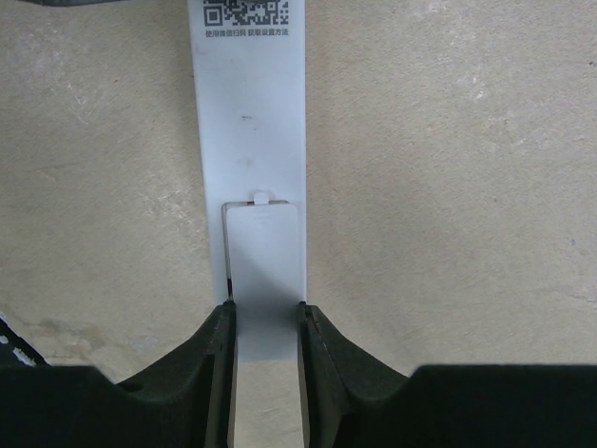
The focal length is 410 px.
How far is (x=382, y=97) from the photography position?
0.507 ft

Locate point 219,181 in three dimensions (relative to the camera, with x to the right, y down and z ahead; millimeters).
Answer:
(-27, -14, 138)

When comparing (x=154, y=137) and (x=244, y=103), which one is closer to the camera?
(x=244, y=103)

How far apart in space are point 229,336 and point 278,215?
0.151 ft

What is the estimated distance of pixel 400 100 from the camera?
155 millimetres

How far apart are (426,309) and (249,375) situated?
0.087 m

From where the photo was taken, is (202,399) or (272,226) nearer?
(202,399)

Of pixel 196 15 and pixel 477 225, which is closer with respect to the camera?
pixel 196 15

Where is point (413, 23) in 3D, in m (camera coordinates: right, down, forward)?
(0.040, -0.070, 0.147)

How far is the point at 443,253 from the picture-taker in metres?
0.179

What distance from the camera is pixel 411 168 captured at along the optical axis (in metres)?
0.165

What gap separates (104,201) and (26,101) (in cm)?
4.5

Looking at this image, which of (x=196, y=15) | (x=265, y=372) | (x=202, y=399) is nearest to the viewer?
(x=202, y=399)

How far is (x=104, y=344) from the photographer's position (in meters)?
0.182

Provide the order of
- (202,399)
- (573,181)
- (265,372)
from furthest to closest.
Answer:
(265,372), (573,181), (202,399)

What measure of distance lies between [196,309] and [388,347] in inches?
3.55

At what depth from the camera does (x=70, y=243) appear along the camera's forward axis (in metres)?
0.164

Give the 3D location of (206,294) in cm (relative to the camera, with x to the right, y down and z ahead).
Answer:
(-4.0, 3.1, 17.7)

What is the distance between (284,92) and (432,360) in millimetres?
143

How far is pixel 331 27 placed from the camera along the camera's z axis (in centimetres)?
14.5

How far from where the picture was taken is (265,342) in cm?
15.1

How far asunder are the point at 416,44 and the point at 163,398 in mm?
146

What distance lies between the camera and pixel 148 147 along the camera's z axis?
15.4cm
